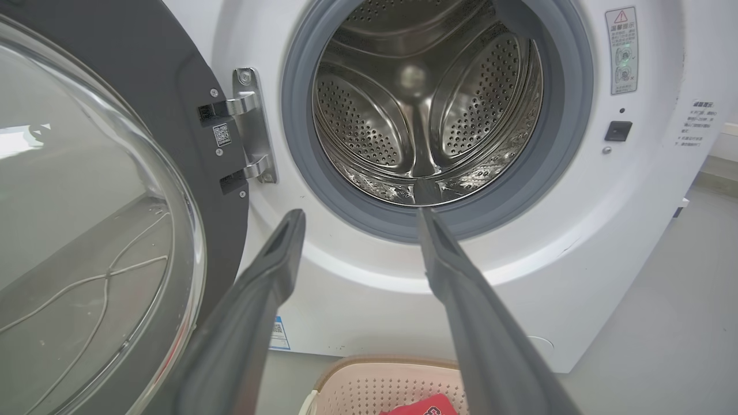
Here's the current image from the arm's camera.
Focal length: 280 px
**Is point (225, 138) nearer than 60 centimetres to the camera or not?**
yes

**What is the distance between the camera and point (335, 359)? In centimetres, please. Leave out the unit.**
57.7

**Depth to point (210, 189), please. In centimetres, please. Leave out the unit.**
29.3

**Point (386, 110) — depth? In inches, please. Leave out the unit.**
27.2

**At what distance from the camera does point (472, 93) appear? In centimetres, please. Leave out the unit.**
66.8

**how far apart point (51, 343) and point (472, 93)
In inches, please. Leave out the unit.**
30.3

